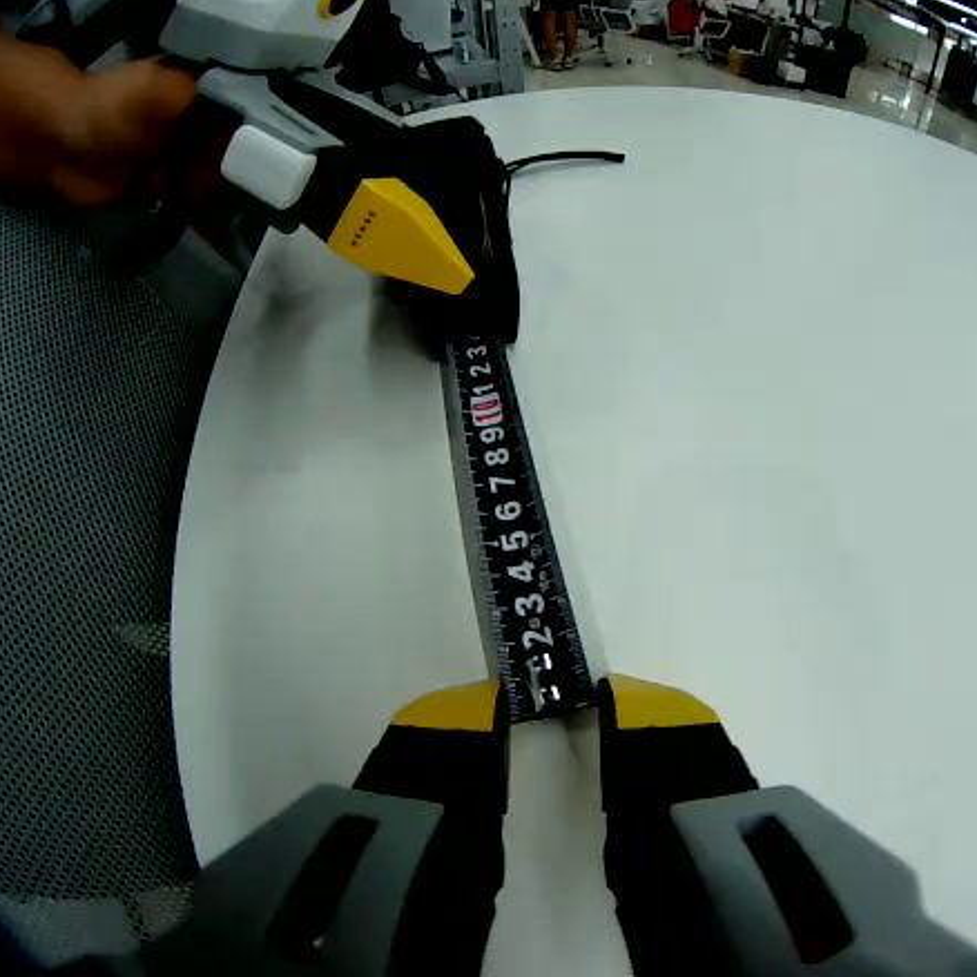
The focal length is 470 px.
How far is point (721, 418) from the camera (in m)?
0.174
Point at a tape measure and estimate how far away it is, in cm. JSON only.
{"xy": [518, 585], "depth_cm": 12.8}
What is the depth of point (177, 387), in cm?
19.3
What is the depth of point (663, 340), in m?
0.196
